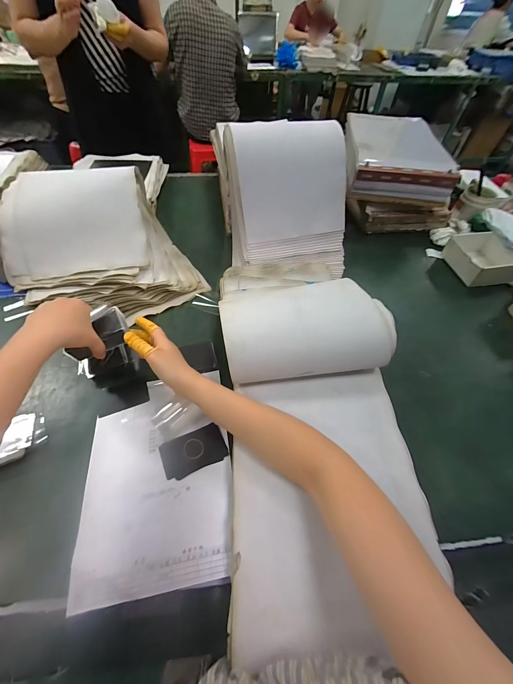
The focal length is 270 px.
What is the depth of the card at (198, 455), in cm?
42.7
